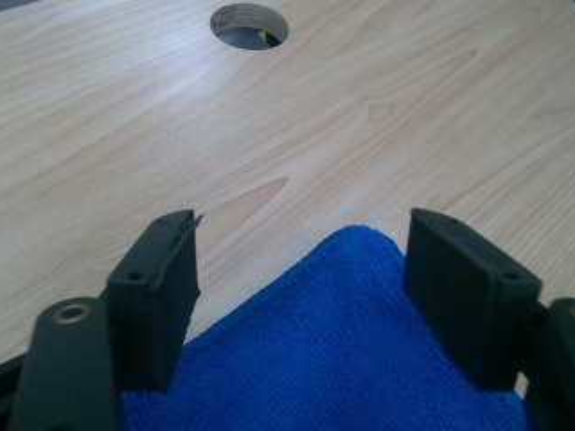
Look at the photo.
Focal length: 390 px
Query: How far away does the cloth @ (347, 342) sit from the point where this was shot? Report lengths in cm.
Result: ~14.1cm
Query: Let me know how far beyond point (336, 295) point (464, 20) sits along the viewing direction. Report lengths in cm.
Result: ~13.9cm
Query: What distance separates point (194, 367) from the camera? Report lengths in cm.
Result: ~12.8cm
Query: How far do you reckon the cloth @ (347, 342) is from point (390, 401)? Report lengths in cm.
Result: ~2.3cm
